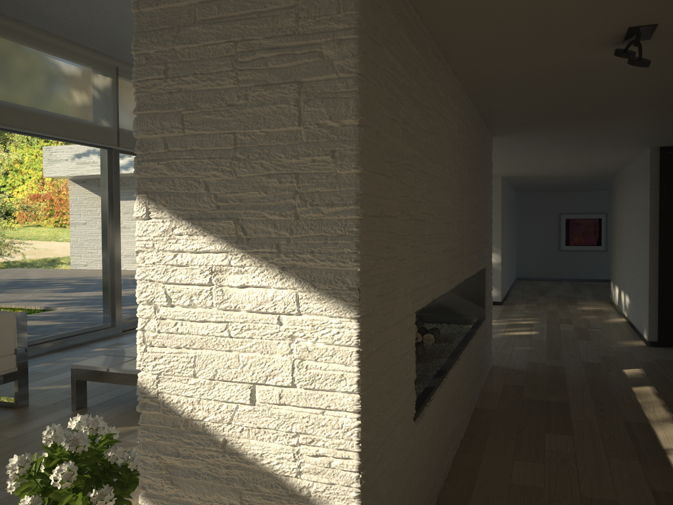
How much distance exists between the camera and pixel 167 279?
167 centimetres

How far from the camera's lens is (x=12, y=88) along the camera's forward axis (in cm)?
516

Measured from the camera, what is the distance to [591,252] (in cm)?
1253

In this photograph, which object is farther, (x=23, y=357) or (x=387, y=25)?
(x=23, y=357)

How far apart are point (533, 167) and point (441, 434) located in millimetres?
5591

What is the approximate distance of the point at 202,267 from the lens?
5.36 ft

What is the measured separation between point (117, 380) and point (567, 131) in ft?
12.6

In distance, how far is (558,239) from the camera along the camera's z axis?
1275cm

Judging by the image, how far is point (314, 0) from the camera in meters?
1.50

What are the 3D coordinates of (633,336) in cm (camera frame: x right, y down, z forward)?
(321, 98, 629)

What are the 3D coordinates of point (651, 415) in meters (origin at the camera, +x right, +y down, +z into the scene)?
(1.98, 1.07, 3.66)

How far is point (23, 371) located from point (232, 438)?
115 inches

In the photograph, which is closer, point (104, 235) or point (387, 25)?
point (387, 25)

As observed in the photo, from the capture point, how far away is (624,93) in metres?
3.36

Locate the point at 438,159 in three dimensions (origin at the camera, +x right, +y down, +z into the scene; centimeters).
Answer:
(44, -37, 251)

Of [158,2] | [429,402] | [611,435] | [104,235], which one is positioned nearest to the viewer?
[158,2]

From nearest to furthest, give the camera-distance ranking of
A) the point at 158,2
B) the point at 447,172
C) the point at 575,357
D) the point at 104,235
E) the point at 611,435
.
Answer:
the point at 158,2 → the point at 447,172 → the point at 611,435 → the point at 575,357 → the point at 104,235

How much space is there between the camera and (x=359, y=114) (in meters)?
1.47

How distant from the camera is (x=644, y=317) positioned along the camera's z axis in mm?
5974

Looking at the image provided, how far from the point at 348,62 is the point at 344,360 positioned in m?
0.76

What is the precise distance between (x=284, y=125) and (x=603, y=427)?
2912 mm

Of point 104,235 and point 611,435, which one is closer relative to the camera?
point 611,435

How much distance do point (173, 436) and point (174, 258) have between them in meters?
0.52
